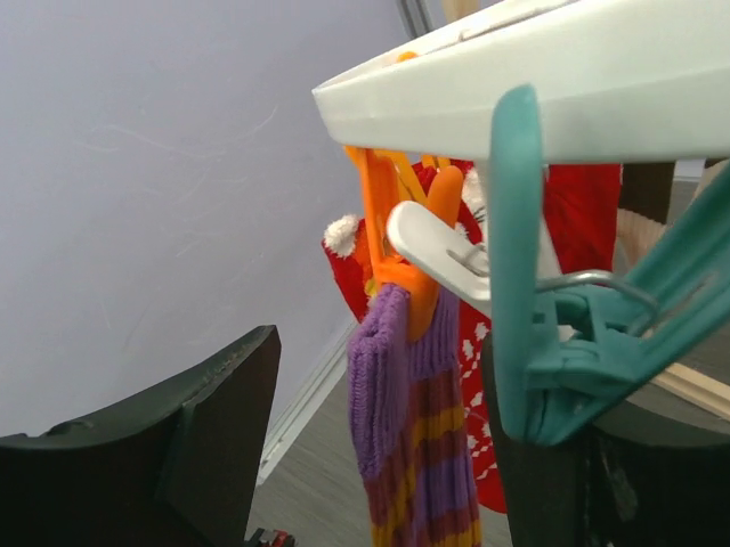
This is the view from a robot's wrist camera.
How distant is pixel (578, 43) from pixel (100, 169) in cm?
approx 53.2 centimeters
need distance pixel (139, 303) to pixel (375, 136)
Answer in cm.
roughly 52.2 centimeters
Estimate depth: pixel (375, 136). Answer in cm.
10.1 centimeters.
